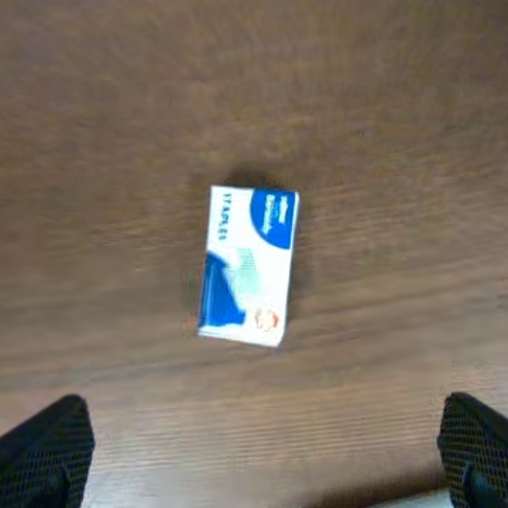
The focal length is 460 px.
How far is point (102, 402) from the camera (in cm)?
18.1
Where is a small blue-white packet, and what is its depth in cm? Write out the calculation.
Position in the image: (253, 212)
Edge pixels: (241, 340), (255, 189)
Size in the image = √((255 - 241)² + (340 - 189)²) = 152 px
Actual size ≈ 5.3 cm
Distance from the camera = focal length × actual size / size in the image = 460 × 5.3 / 152 = 16.0 cm
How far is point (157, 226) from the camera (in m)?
0.180
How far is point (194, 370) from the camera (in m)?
0.177
